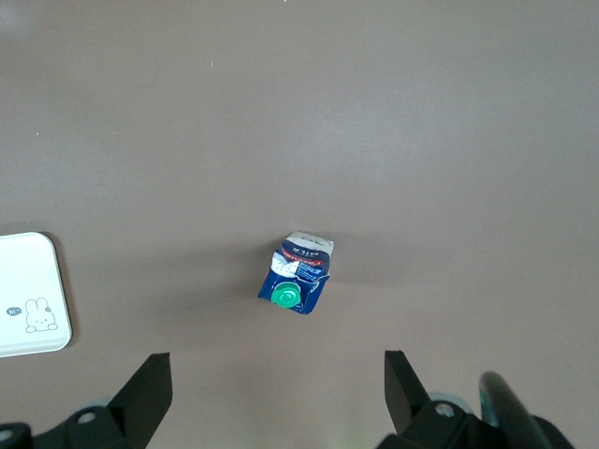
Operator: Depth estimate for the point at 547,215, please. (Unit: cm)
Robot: 61cm
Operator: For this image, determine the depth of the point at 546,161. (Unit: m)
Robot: 0.60m
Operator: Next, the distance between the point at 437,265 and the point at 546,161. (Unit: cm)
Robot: 25cm
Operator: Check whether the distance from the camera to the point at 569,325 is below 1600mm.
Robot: yes
